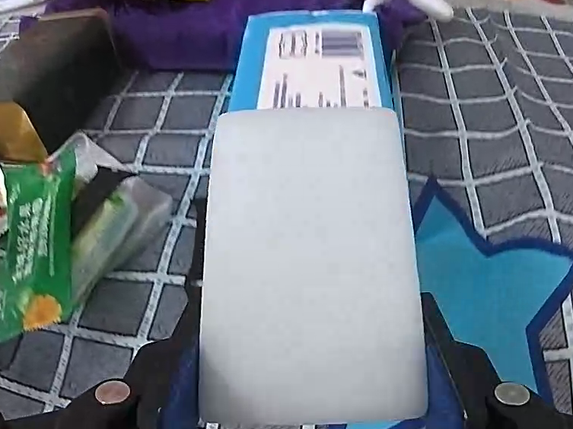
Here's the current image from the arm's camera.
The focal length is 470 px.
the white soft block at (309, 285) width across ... 1.9 in
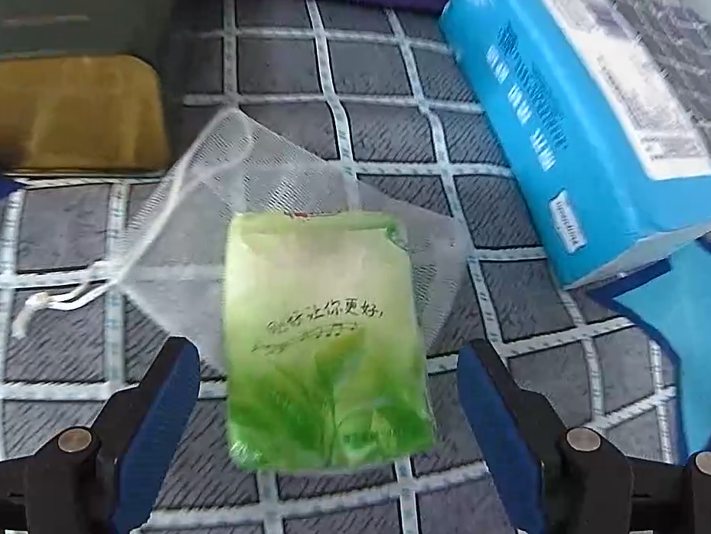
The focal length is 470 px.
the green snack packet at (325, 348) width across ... 2.1 in
